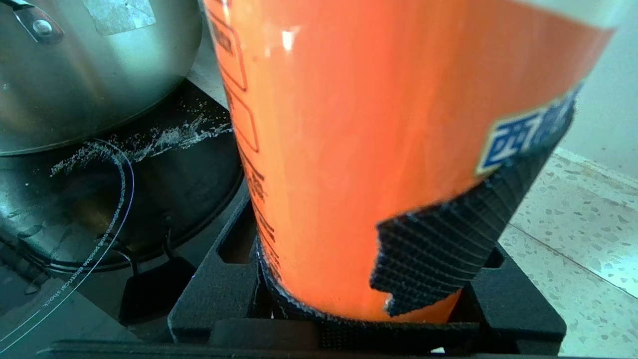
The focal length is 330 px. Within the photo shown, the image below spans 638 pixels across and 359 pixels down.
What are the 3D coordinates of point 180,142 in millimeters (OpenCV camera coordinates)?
(-94, -28, 216)

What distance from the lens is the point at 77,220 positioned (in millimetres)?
176

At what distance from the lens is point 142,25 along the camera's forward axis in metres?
0.20

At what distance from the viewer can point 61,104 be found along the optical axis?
198 mm

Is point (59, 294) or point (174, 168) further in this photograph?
point (174, 168)

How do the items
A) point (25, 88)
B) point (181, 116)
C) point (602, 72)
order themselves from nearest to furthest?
point (602, 72), point (25, 88), point (181, 116)

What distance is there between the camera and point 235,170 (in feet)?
0.65

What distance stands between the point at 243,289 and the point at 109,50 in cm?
19.5

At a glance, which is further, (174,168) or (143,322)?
(174,168)

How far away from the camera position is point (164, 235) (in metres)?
0.17

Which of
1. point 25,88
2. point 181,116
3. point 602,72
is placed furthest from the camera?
point 181,116

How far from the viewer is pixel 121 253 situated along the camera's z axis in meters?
0.16

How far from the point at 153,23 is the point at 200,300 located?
209 millimetres

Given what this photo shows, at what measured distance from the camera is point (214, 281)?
2.94 inches

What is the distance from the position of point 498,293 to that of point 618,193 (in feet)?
0.37

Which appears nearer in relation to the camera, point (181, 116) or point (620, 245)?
point (620, 245)

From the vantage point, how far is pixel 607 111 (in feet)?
0.44

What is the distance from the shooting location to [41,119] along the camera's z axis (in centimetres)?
19.8

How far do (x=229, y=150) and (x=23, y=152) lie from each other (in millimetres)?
135

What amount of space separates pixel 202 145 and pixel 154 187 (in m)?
0.04

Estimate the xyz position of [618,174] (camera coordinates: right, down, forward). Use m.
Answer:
(0.128, -0.004, 0.138)

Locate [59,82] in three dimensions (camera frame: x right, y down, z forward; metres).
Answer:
(-0.154, -0.060, 0.188)

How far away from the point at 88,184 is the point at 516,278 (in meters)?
0.22
